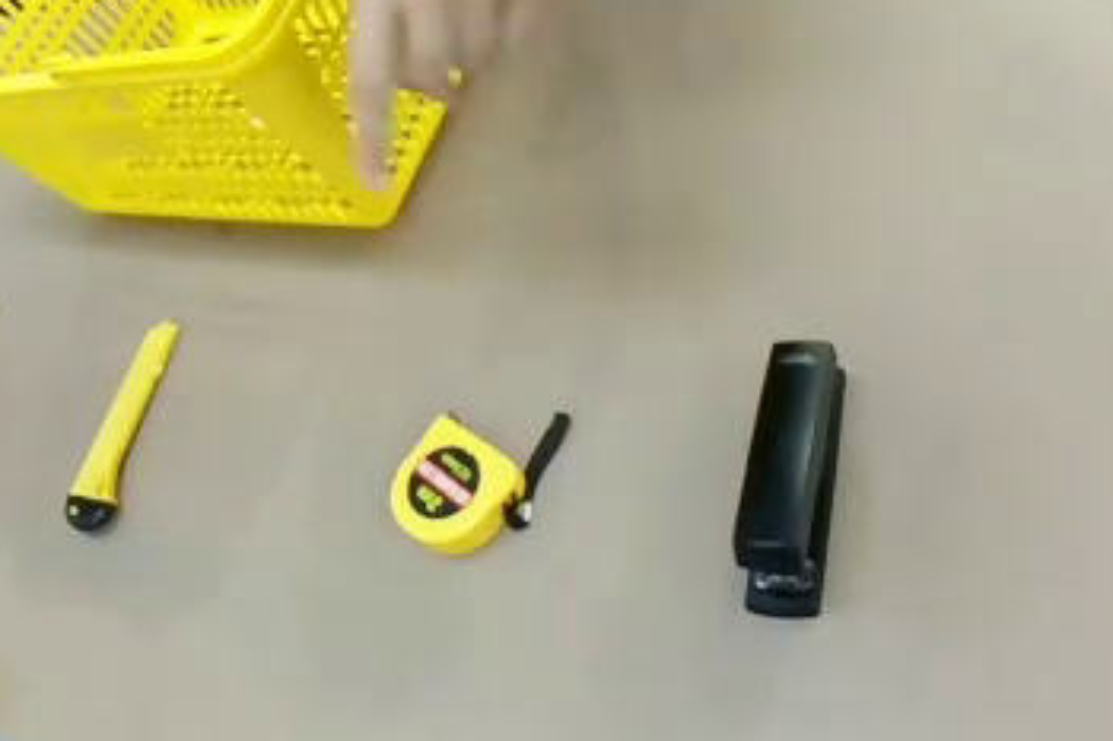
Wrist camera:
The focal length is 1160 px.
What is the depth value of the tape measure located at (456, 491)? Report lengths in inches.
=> 19.1 inches
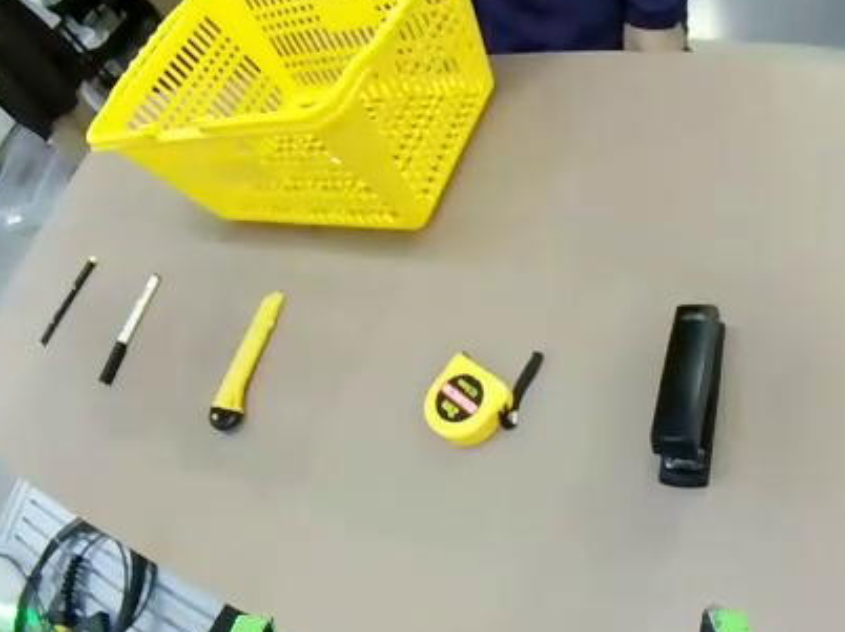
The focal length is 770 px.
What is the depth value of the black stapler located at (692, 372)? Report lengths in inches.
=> 15.7 inches
